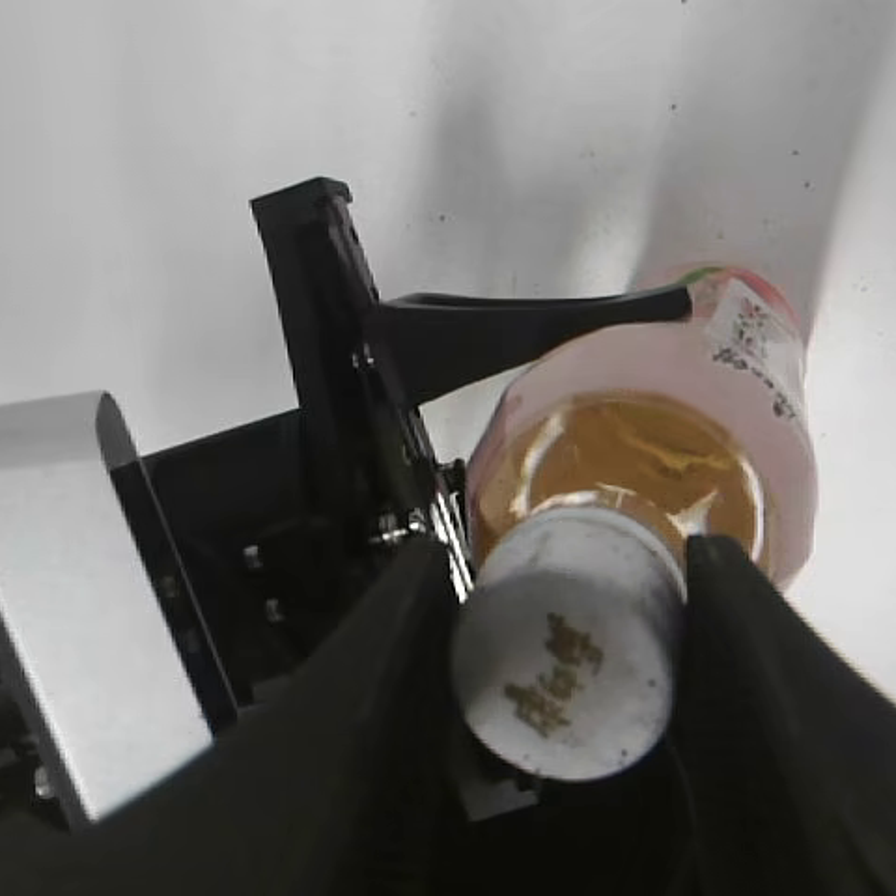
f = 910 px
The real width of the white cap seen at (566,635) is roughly 2.5 cm.
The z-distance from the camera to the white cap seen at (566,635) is 10.2 cm.
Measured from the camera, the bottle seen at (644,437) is 13.7 cm away.
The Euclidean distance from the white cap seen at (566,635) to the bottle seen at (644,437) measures 4.2 cm.
